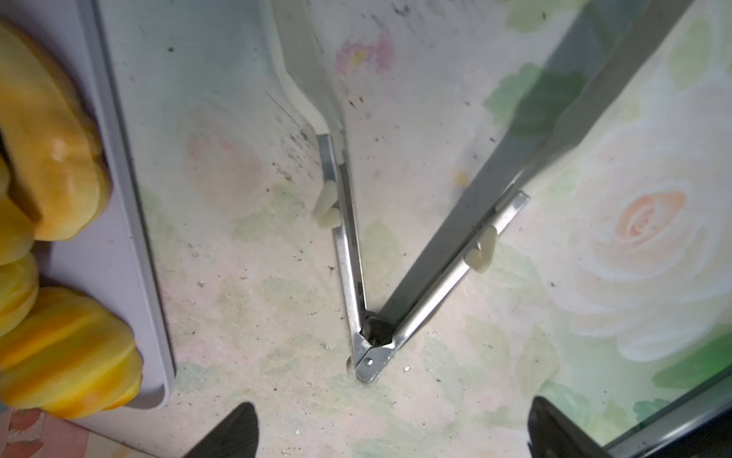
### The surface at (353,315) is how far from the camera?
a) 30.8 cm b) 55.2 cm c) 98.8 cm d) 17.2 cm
d)

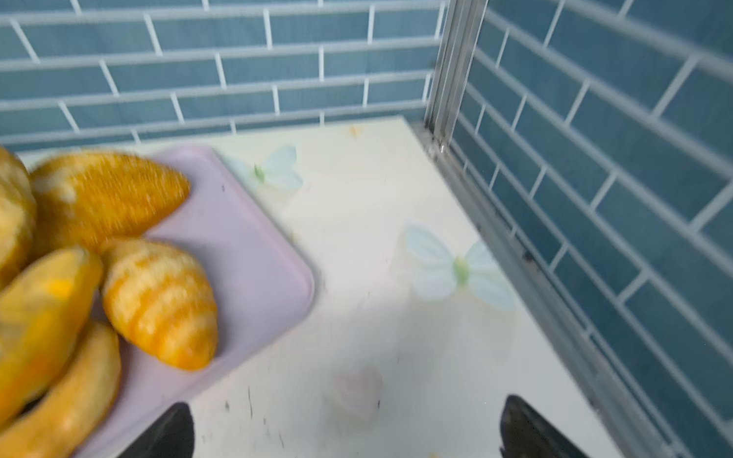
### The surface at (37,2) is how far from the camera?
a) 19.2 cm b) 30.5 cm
b)

